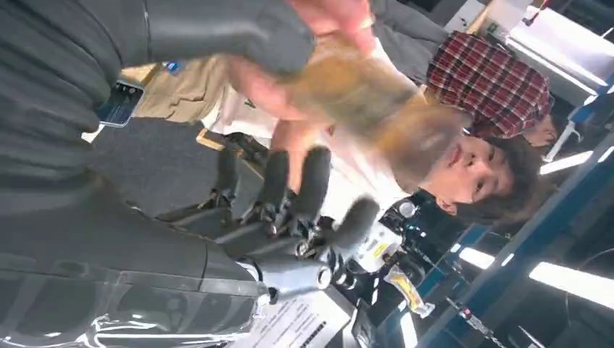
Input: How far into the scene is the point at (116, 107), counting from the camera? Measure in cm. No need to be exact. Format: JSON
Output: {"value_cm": 48}
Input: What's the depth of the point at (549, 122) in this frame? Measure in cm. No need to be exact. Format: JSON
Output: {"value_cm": 174}
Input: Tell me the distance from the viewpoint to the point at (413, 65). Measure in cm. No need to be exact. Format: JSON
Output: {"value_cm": 184}
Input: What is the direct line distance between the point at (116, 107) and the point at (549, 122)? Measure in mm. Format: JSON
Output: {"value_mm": 2085}
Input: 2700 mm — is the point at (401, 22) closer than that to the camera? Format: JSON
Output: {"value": true}
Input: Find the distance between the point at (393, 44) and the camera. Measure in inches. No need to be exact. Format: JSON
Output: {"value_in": 73}
